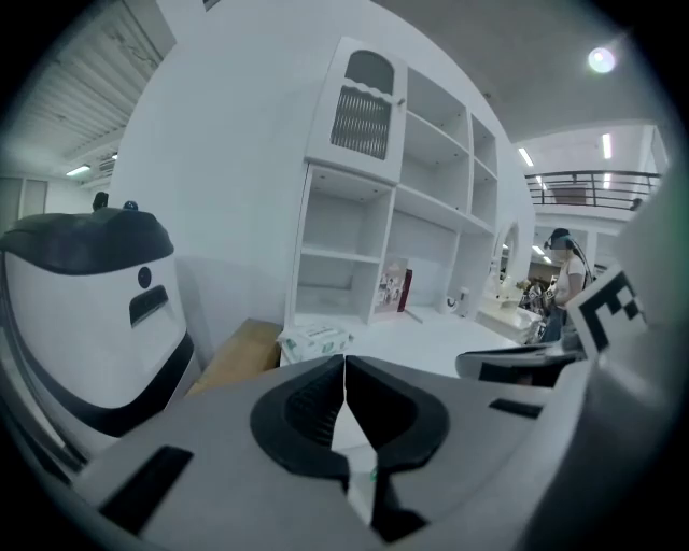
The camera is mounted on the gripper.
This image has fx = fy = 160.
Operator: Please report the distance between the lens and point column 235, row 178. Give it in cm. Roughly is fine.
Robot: ~57 cm
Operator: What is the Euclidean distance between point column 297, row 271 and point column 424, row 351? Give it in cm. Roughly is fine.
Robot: ~49 cm
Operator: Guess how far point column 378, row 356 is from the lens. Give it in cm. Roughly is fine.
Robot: ~43 cm
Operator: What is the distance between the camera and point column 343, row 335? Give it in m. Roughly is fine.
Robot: ~0.44 m
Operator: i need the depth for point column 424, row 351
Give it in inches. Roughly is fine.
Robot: ~19 in
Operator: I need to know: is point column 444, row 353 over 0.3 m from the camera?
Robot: yep
